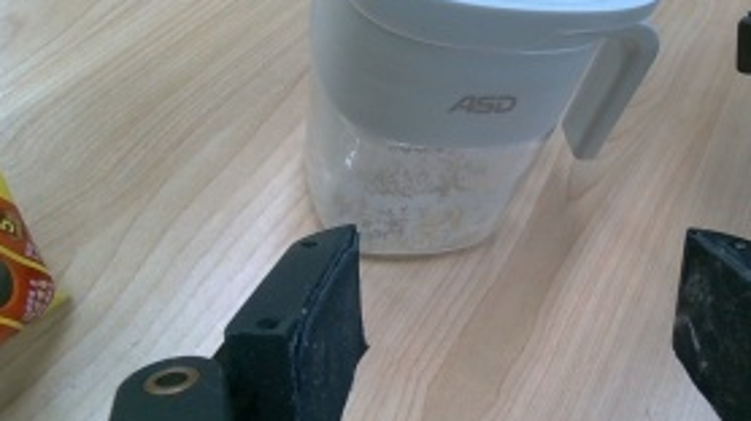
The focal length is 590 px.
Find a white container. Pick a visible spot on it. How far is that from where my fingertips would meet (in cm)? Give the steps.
Where the fingertips would meet: pixel (514, 272), depth ≈ 11.2 cm
White container: pixel (484, 39), depth ≈ 14.4 cm
Forward = object depth - fingertip depth = 14.4 - 11.2 = 3.2 cm
Right of the fingertips ≈ -0.4 cm
Down from the fingertips ≈ -5.7 cm
Distance = √(forward² + right² + down²) = √(3.2² + (-0.4)² + (-5.7)²) = 6.5 cm
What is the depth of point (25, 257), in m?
0.162
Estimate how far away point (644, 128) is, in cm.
29.2
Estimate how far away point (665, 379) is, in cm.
22.5
